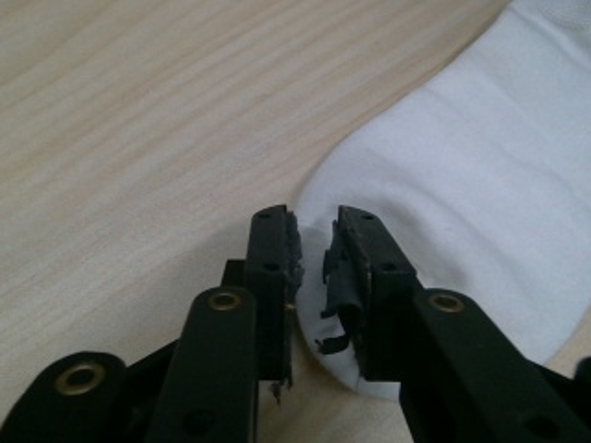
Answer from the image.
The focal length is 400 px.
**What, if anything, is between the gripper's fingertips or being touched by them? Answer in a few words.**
Possibly the white fabric's edge

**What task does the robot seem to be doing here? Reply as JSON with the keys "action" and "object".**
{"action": "pick up", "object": "white sock"}

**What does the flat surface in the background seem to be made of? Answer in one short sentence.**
It seems to be made of light wood or a wood-look laminate.

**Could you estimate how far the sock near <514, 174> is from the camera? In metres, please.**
0.133

